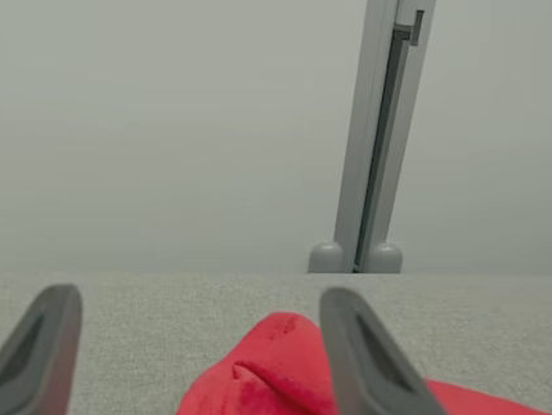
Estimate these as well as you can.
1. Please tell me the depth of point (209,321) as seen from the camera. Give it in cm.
36.4 centimeters, roughly.
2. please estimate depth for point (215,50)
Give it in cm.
It's about 64.9 centimeters away.
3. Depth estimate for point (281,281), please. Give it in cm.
Close to 42.1 centimeters.
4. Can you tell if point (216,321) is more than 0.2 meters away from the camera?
Yes
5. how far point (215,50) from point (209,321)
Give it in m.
~0.363 meters
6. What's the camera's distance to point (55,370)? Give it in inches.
The camera is 3.2 inches from point (55,370).
